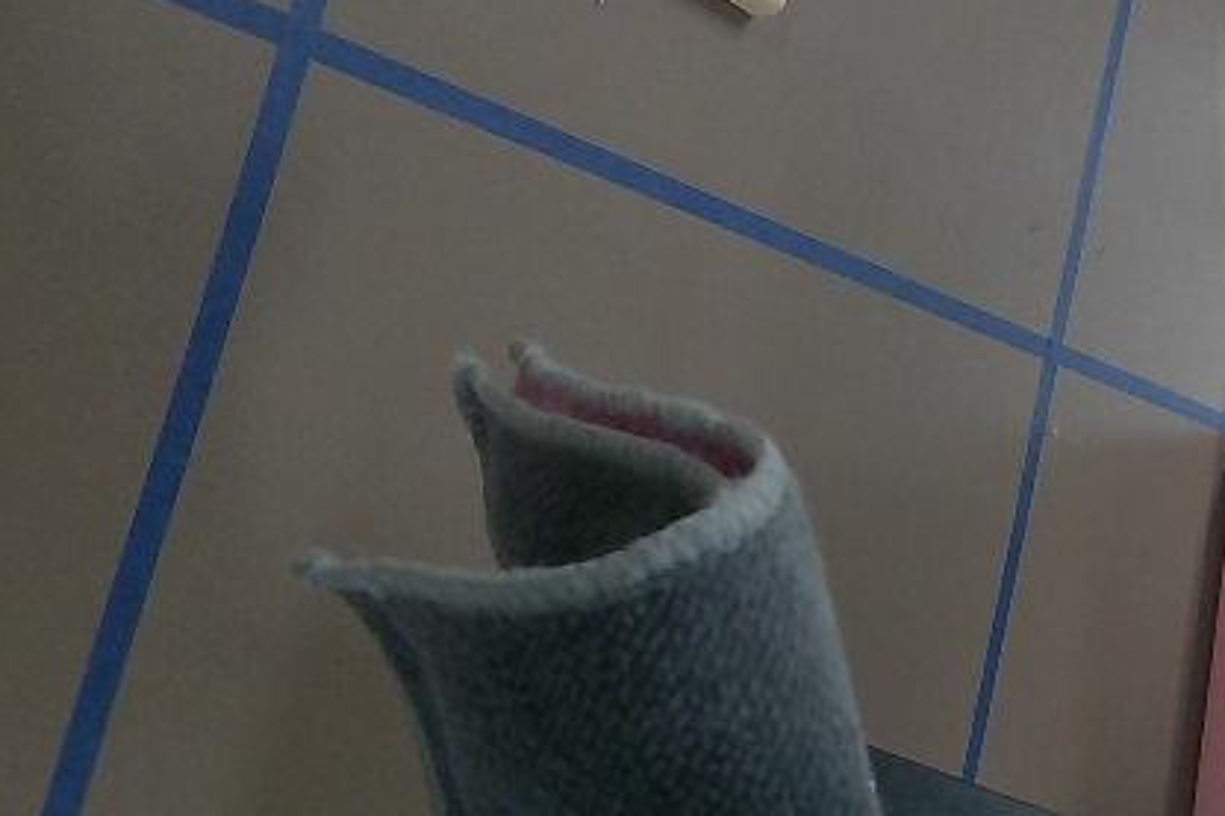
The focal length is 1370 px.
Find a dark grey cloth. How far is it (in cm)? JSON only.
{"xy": [628, 699], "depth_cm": 17.3}
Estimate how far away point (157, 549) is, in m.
0.386
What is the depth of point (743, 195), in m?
0.526
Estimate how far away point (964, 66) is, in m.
0.609
